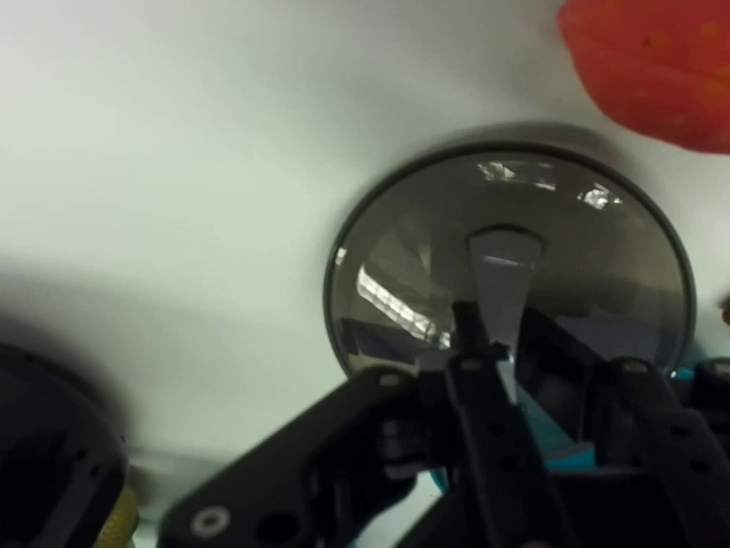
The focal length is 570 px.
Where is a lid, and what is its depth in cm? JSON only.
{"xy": [509, 236], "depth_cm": 17.0}
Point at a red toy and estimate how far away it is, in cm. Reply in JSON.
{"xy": [717, 66], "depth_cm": 9.6}
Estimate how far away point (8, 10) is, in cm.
14.0
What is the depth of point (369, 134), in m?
0.16
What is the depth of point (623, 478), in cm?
9.2
